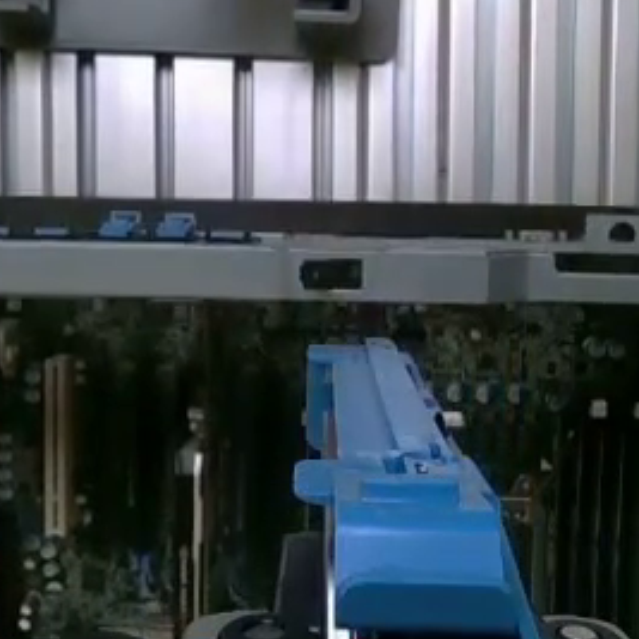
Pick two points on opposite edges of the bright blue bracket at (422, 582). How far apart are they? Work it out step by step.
Real span ≈ 2.1 cm
Endpoints: (333, 598), (514, 567)
Span in pixels = √((514 - 333)² + (598 - 567)²) = 184 px
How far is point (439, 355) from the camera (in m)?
0.46
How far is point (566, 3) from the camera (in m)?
0.46
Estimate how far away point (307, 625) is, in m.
0.12
